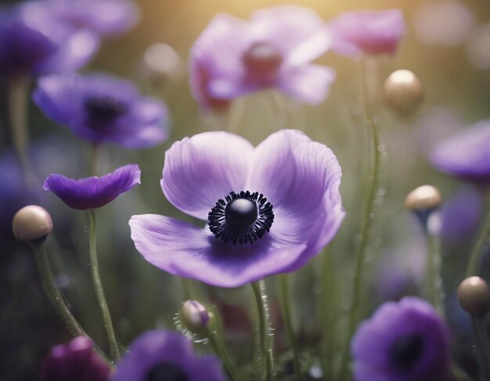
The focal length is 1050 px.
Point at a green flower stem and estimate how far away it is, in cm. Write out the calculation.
Location: (99, 287)
Endpoints: (88, 210), (113, 361)
Apparent size = √((113 - 88)² + (361 - 210)²) = 153 px
Real size ≈ 4.8 cm
Depth = focal length · real size / apparent size = 1050 · 4.8 / 153 = 32.9 cm
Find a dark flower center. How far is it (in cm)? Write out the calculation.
Location: (241, 217)
Endpoints: (209, 224), (272, 210)
Apparent size = √((272 - 209)² + (224 - 210)²) = 65 px
Real size ≈ 2.2 cm
Depth = focal length · real size / apparent size = 1050 · 2.2 / 65 = 35.5 cm
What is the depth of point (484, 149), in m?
0.411
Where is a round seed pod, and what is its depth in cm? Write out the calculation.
Location: (403, 92)
Endpoints: (400, 70), (406, 116)
Apparent size = √((406 - 400)² + (116 - 70)²) = 46 px
Real size ≈ 1.7 cm
Depth = focal length · real size / apparent size = 1050 · 1.7 / 46 = 38.8 cm
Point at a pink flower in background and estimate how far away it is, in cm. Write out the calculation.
Location: (261, 57)
Endpoints: (189, 68), (330, 43)
Apparent size = √((330 - 189)² + (68 - 43)²) = 143 px
Real size ≈ 6.1 cm
Depth = focal length · real size / apparent size = 1050 · 6.1 / 143 = 44.8 cm
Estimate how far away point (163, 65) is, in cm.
50.0
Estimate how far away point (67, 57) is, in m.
0.496
